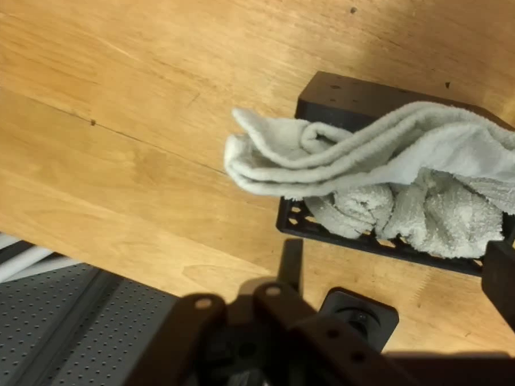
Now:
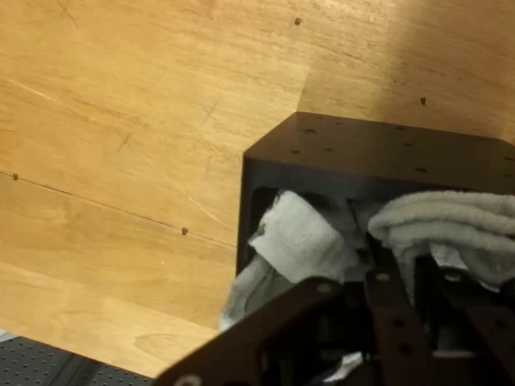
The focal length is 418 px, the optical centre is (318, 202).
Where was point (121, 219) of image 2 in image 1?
[183, 165]
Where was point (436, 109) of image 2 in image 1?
[456, 92]
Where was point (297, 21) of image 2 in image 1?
[352, 10]
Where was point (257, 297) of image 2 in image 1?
moved
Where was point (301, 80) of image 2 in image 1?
[350, 59]
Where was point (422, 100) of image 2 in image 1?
[447, 84]
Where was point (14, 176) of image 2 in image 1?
[92, 122]
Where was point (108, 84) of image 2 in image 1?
[185, 49]
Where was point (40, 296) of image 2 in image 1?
[103, 227]
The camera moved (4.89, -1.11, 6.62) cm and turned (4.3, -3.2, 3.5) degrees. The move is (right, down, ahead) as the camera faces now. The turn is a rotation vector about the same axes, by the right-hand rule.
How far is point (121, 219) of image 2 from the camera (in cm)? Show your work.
In image 1: (183, 165)
Lens distortion: small
With the camera's turn undone = (183, 165) rotated by (-4.3, 3.2, -3.5) degrees = (208, 204)
Parallax in x = 208 − 121 = 87 px
Pixels from centre = 208 − 318 = -110 px
Depth = (focal length × move right − pixels from centre × move ahead) ÷ parallax = (418 × 4.89 − (-110) × 6.62) ÷ 87 = (2044.02 − (-728.2)) ÷ 87 = 2772.22 ÷ 87 = 31.9 cm
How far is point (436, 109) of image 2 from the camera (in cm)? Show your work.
In image 1: (456, 92)
Lens distortion: small
With the camera's turn undone = (456, 92) rotated by (-4.3, 3.2, -3.5) degrees = (474, 114)
Parallax in x = 474 − 436 = 38 px
Pixels from centre = 474 − 318 = 156 px
Depth = (focal length × move right − pixels from centre × move ahead) ÷ parallax = (418 × 4.89 − 156 × 6.62) ÷ 38 = (2044.02 − 1032.72) ÷ 38 = 1011.3 ÷ 38 = 26.6 cm
